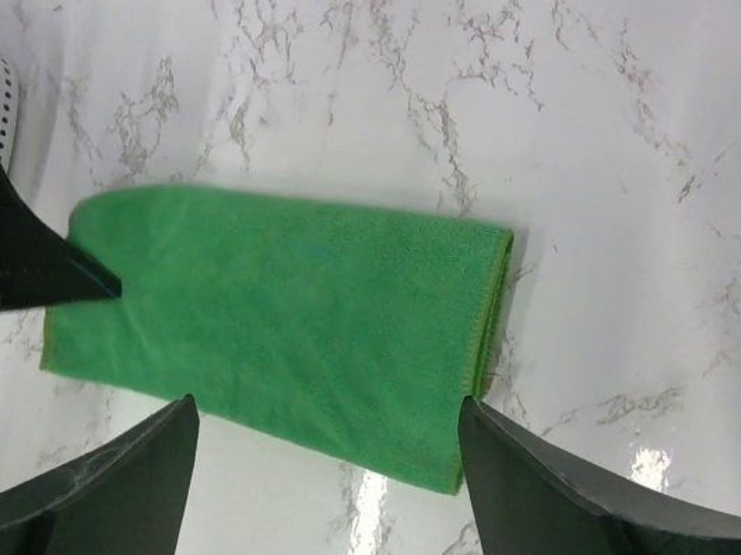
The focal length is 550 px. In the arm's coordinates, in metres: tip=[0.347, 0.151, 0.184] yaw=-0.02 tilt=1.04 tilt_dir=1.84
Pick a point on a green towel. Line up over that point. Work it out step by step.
Green towel: at (327, 327)
Where the gripper would land: (464, 403)
Error right in the image ≈ -0.077 m
Error up in the image ≈ 0.045 m
Image right, in the arm's axes = (cos(yaw), sin(yaw)) = (cos(-0.02), sin(-0.02)) = (1.000, -0.020)
Image up, in the arm's axes = (-sin(yaw), cos(yaw)) = (0.020, 1.000)
Move = error right × image right + error up × image up = -0.077 × (1.000, -0.020) + 0.045 × (0.020, 1.000) = (-0.076, 0.047) m
New position = tip + move = (0.347, 0.151) + (-0.076, 0.047) = (0.271, 0.198) m
Length of the move = √((-0.076)² + 0.047²) = 0.089 m
Lined up before the move (within 0.02 m)? 0.089 ≥ 0.02, so no
